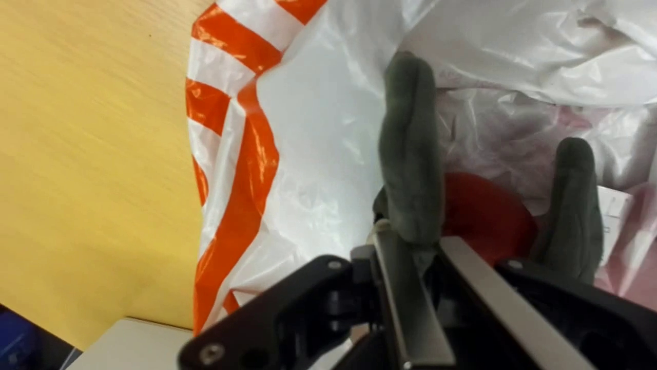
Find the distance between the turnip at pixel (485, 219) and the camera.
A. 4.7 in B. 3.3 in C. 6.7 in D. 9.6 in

C

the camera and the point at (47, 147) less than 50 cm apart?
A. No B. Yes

B

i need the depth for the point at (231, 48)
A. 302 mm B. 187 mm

B

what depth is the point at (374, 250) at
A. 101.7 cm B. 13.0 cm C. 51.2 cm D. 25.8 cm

B

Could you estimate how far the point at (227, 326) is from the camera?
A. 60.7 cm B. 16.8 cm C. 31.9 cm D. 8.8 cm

D

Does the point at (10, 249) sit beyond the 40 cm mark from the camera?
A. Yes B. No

A

